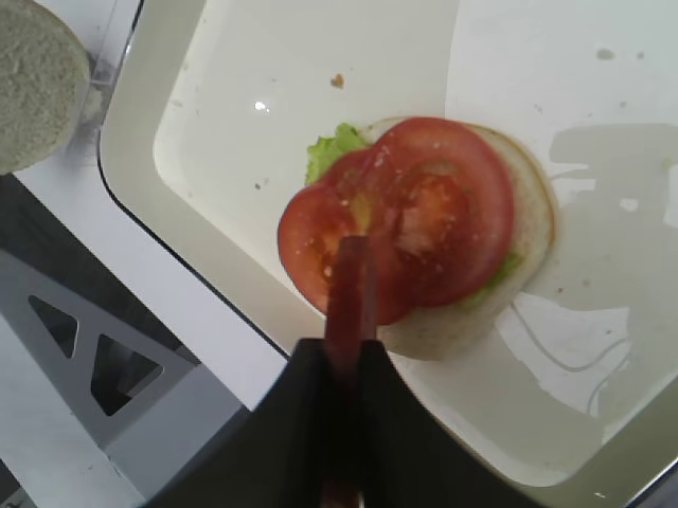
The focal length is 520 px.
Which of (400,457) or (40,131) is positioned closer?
(400,457)

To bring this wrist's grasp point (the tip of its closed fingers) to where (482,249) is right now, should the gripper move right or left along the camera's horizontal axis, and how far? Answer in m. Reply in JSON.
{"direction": "right", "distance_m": 0.045}

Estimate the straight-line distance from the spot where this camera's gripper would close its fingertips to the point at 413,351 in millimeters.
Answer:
79

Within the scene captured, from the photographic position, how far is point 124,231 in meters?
0.278

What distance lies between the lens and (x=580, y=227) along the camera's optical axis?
173 millimetres

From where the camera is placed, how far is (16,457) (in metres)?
0.436

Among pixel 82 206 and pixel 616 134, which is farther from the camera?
pixel 82 206

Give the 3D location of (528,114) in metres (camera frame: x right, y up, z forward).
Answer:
(0.062, 0.041, 0.174)

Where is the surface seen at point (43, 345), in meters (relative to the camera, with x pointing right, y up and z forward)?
(-0.217, -0.079, 0.380)

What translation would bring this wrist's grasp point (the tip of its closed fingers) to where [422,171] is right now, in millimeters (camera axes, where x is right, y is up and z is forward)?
(27, 55, 50)

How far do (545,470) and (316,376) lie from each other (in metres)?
0.136

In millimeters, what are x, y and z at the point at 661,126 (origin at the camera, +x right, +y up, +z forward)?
(97, 34, 158)

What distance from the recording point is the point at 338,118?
8.17 inches

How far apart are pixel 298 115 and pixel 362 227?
6.3 cm

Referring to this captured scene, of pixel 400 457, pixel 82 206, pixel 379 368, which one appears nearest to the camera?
pixel 400 457

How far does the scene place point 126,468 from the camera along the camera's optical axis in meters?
0.429

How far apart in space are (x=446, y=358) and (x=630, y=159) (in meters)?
0.095

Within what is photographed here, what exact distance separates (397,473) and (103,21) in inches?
10.56

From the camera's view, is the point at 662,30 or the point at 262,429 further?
the point at 662,30

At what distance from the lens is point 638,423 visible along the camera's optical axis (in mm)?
174

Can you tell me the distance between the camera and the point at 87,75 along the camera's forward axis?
0.256 meters

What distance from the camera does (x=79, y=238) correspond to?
29.8cm

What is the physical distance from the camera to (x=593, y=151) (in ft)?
0.549

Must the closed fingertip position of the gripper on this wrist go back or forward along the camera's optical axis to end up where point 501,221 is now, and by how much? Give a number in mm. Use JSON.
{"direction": "forward", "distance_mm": 44}

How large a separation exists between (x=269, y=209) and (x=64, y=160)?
0.139 meters

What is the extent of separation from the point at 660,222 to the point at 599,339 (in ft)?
0.141

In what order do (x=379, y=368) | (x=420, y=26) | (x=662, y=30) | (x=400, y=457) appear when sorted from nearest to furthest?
(x=400, y=457)
(x=379, y=368)
(x=662, y=30)
(x=420, y=26)
